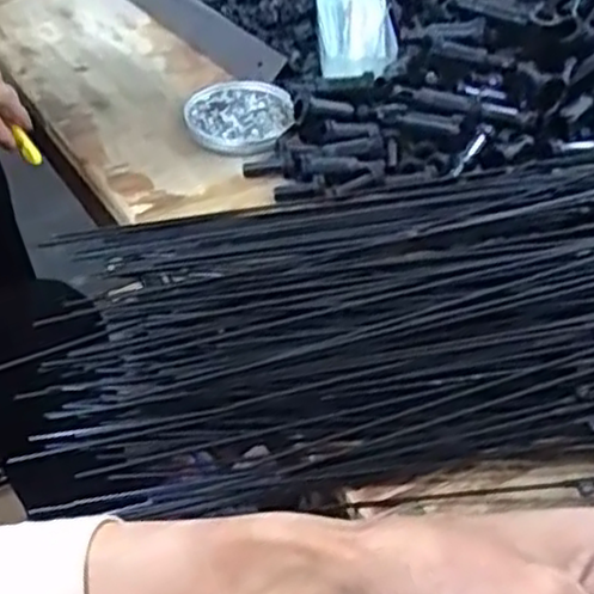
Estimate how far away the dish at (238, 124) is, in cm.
71.6
